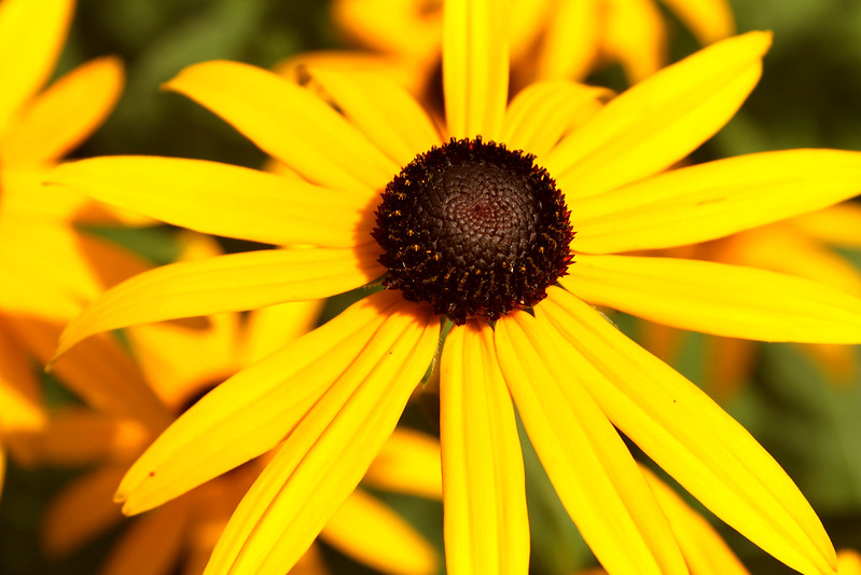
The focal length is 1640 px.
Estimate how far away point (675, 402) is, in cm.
13.7
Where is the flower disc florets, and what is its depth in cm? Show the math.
Position in the image: (472, 230)
Edge pixels: (377, 223), (571, 236)
Size in the image = √((571 − 377)² + (236 − 223)²) = 194 px
Physical size ≈ 1.7 cm
Distance = focal length × physical size ÷ size in the image = 1640 × 1.7 ÷ 194 = 14.4 cm
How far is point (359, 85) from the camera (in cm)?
16.3
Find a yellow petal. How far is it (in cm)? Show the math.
Position in the image: (224, 287)
Edge pixels: (63, 332), (373, 258)
Size in the image = √((373 − 63)² + (332 − 258)²) = 319 px
Physical size ≈ 2.7 cm
Distance = focal length × physical size ÷ size in the image = 1640 × 2.7 ÷ 319 = 13.9 cm
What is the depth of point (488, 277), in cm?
14.2
